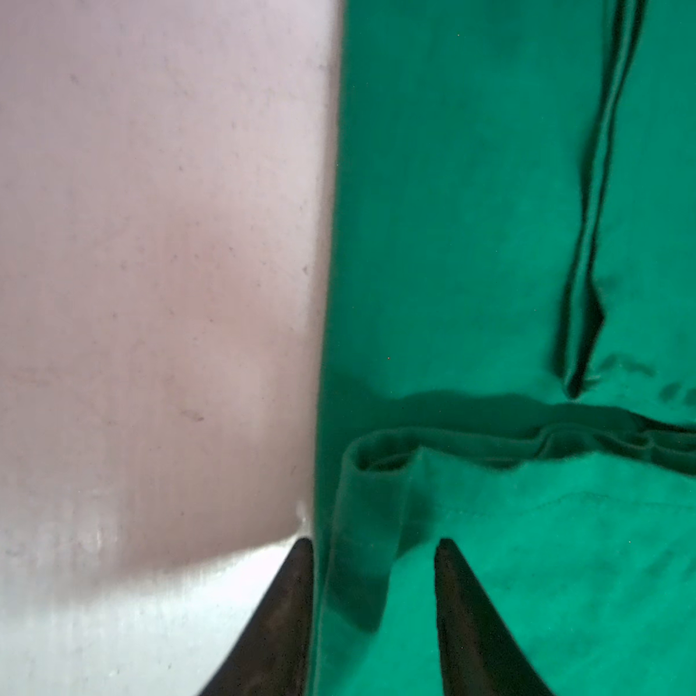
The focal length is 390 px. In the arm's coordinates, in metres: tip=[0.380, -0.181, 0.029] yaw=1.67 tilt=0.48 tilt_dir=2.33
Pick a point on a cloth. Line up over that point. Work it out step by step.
Cloth: at (610, 169)
Where the gripper would land: (368, 567)
Gap right in the picture ≈ 0.065 m
Gap up in the picture ≈ 0.090 m
Picture right, in the arm's axes = (cos(yaw), sin(yaw)) = (cos(1.67), sin(1.67)) = (-0.099, 0.995)
Picture up, in the arm's axes = (-sin(yaw), cos(yaw)) = (-0.995, -0.099)
Move = gap right * picture right + gap up * picture up = 0.065 * (-0.099, 0.995) + 0.090 * (-0.995, -0.099) = (-0.096, 0.056) m
Target = tip + move = (0.380, -0.181) + (-0.096, 0.056) = (0.284, -0.125) m
Length of the move = sqrt((-0.096)^2 + 0.056^2) = 0.111 m
Already lined up (within 0.02 m)? 0.111 >= 0.02, so no
